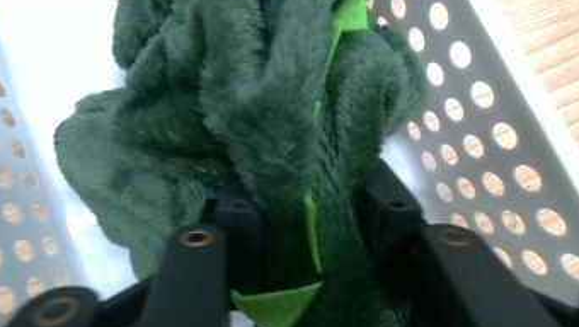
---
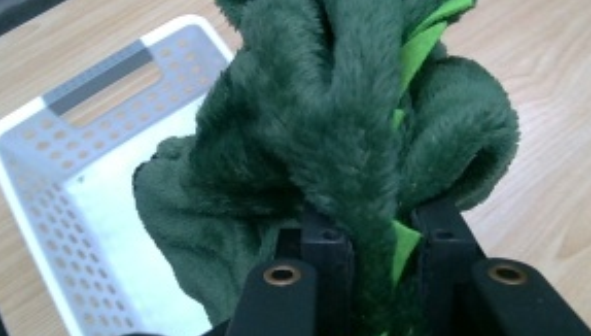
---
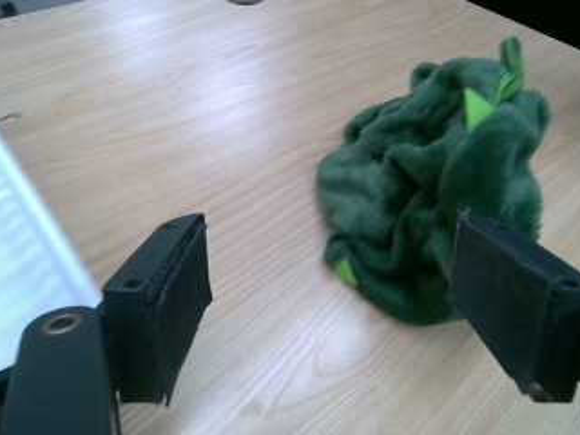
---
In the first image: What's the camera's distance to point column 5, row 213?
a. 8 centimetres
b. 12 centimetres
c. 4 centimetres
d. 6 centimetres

b

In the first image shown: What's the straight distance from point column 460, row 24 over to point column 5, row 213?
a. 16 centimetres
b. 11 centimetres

a

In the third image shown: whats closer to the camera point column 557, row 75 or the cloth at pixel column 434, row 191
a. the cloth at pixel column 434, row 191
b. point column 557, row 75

a

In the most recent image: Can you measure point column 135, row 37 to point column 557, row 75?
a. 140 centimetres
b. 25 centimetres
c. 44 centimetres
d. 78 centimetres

c

